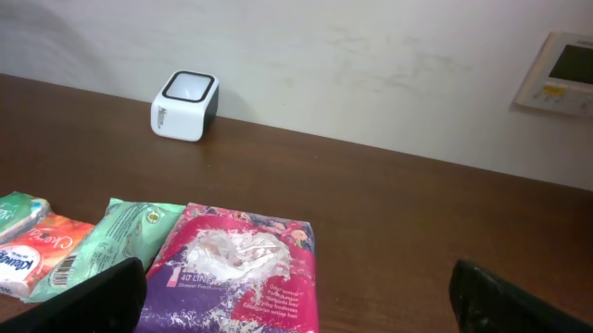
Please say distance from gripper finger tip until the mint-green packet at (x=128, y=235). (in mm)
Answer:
About 228 millimetres.
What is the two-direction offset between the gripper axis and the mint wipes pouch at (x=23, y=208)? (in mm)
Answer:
Left by 261 millimetres, then down by 86 millimetres.
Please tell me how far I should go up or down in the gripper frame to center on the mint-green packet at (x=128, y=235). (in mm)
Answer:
Down by 96 millimetres.
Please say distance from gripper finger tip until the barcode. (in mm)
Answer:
About 233 millimetres.
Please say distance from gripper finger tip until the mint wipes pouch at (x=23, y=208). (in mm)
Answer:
About 323 millimetres.
